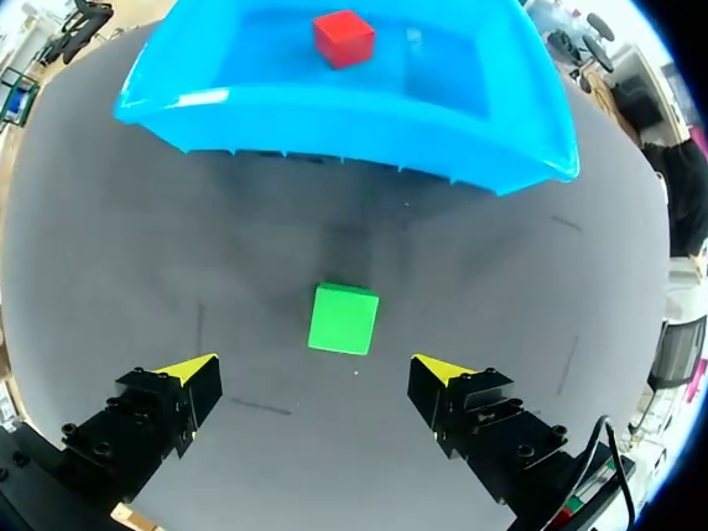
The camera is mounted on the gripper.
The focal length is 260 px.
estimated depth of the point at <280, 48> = 5 inches
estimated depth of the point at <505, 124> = 5 inches
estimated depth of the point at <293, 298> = 6 inches
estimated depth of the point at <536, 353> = 6 inches
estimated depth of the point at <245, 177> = 6 inches
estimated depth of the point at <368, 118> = 4 inches
